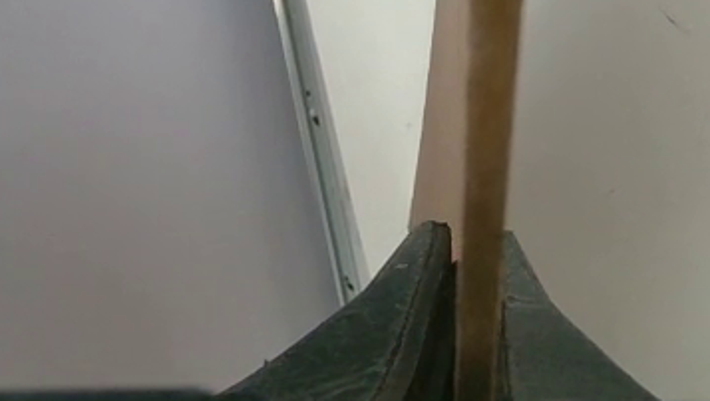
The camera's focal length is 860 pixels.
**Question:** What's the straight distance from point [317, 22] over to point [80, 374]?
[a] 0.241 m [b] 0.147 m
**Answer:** a

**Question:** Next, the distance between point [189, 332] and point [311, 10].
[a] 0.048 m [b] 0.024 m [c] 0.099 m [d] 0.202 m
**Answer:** d

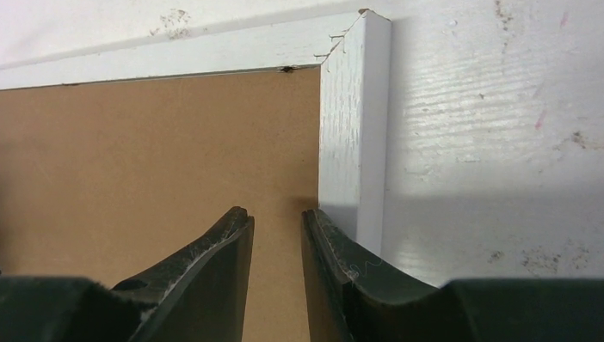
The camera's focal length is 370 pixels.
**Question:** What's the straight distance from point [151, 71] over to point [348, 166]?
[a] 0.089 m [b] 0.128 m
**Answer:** b

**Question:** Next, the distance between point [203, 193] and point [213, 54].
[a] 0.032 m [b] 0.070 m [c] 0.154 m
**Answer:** b

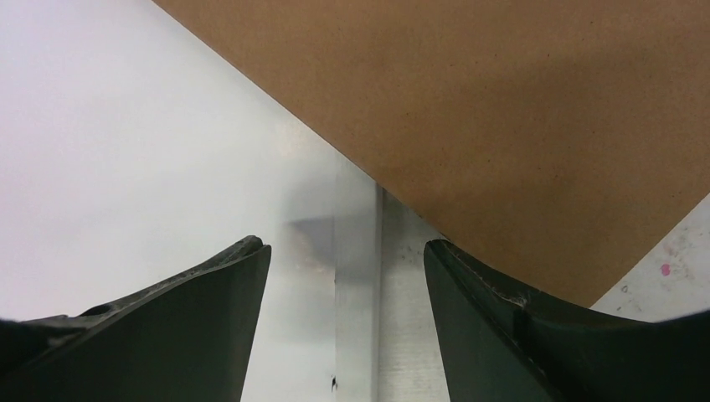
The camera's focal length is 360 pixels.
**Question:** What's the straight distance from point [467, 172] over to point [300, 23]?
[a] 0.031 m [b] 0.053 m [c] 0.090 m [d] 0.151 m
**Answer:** c

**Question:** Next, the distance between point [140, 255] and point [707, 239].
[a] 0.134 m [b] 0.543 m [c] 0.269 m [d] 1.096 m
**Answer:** c

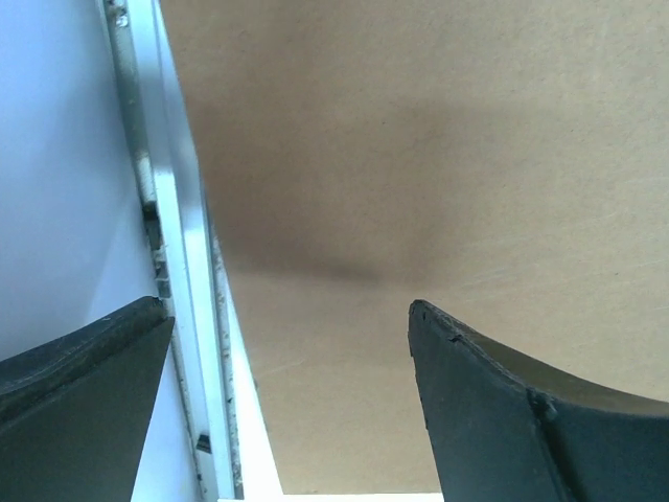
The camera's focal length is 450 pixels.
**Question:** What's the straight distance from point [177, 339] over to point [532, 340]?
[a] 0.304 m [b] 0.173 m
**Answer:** b

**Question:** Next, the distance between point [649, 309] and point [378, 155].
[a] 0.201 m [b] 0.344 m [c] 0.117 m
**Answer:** c

